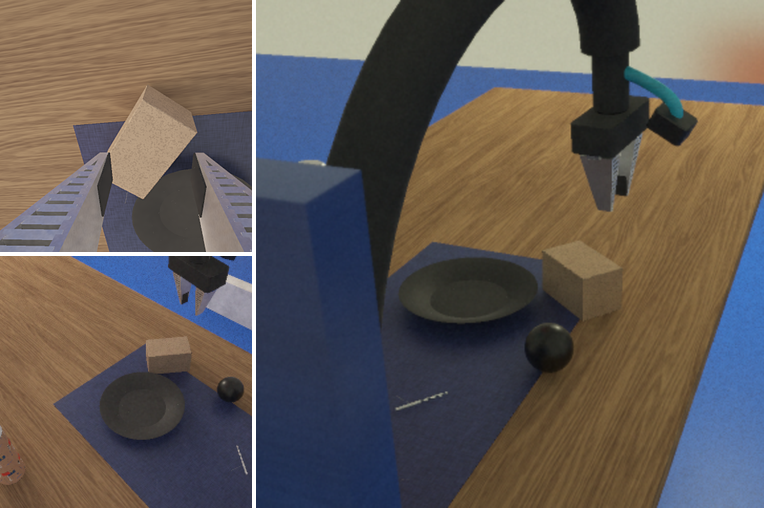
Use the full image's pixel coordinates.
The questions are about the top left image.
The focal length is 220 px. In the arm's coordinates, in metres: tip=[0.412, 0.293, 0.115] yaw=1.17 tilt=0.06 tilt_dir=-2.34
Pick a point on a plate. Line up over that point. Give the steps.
Plate: pixel (172, 219)
Spot straight below the gripper: (157, 110)
Gap right in the image ~ 0.024 m
Gap up in the image ~ -0.187 m
Image right, in the arm's axes = (cos(yaw), sin(yaw)) = (cos(1.17), sin(1.17)) = (0.390, 0.921)
Image up, in the arm's axes = (-sin(yaw), cos(yaw)) = (-0.921, 0.390)
Move = gap right * image right + gap up * image up = 0.024 * (0.390, 0.921) + (-0.187) * (-0.921, 0.390) = (0.182, -0.051) m
Goal = tip + move = (0.412, 0.293) + (0.182, -0.051) = (0.594, 0.242) m
Length of the move = sqrt(0.182**2 + (-0.051)**2) = 0.189 m
Lined up to begin with (within 0.02 m)? 0.189 >= 0.02, so no
